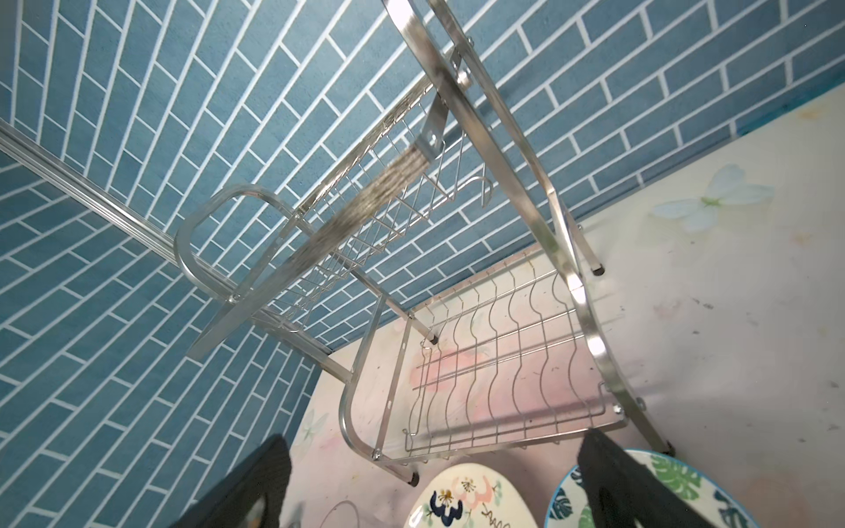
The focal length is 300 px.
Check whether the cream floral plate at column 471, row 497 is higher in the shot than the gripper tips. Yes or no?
no
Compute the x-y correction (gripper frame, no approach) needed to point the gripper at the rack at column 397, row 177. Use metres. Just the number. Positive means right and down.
[-0.012, -0.065]
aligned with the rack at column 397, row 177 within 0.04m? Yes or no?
no
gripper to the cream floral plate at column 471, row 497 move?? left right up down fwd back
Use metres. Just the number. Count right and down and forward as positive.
[0.048, 0.265, 0.129]
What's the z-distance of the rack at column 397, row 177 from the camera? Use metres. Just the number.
0.130
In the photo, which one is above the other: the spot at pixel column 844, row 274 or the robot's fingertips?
the spot at pixel column 844, row 274
